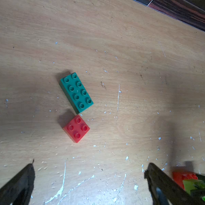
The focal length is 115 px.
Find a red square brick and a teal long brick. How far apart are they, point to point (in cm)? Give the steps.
Red square brick: pixel (76, 127), depth ≈ 19.0 cm
Teal long brick: pixel (76, 92), depth ≈ 20.4 cm
Difference across the image ≈ 5.6 cm
Depth difference = 20.4 - 19.0 = 1.4 cm
Straight-line distance = sqrt(difference across the image^2 + depth difference^2) = sqrt(5.6^2 + 1.4^2) = 5.8 cm
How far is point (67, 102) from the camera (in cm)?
21.1
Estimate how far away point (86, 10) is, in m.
0.279
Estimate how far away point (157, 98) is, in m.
0.302
